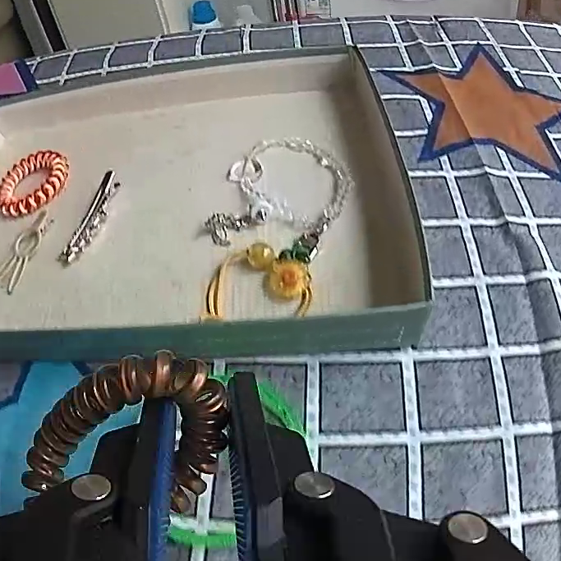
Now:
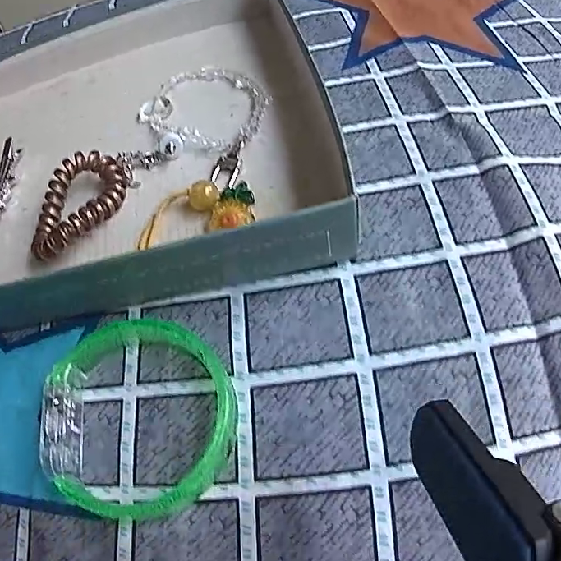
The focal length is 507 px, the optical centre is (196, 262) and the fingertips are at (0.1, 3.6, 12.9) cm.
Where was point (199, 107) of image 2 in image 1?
[286, 177]
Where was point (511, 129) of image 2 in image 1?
[556, 244]
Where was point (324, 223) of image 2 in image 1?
[402, 318]
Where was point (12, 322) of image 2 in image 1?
[99, 356]
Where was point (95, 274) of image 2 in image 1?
[190, 330]
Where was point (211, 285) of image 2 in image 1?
[291, 351]
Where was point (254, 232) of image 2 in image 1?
[345, 318]
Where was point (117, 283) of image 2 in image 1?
[213, 340]
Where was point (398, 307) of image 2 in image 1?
[447, 392]
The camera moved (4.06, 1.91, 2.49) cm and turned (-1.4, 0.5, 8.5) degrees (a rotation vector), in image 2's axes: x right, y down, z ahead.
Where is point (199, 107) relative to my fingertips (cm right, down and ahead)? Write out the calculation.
In image 1: (286, 177)
Lens distortion: small
Corrected for the turn = (286, 177) rotated by (1.4, -0.5, -8.5) degrees = (267, 152)
Shift in x = 267 − 199 = 68 px
Pixels from centre = 267 − 196 = 71 px
Depth = (focal length × move right − pixels from centre × move ahead) / shift = (507 × 4.06 − 71 × 2.49) / 68 = (2058.42 − 176.79) / 68 = 1881.63 / 68 = 27.7 cm
Right of the camera ≈ 0.1 cm
Down from the camera ≈ -8.8 cm
From the fingertips = (right, down, depth) − fingertips = (0.1, -8.8, 27.7) − (0.1, 3.6, 12.9) = (0.0, -12.4, 14.8) cm
Between the fingers? no
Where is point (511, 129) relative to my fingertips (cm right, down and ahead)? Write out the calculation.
In image 1: (556, 244)
Lens distortion: too large to triangulate
Estimated depth ≈ 20.2 cm
Right of the camera ≈ 15.1 cm
Down from the camera ≈ -6.4 cm
From the fingertips = (right, down, depth) − fingertips = (15.1, -6.4, 20.2) − (0.1, 3.6, 12.9) = (15.0, -10.0, 7.3) cm
Between the fingers? no
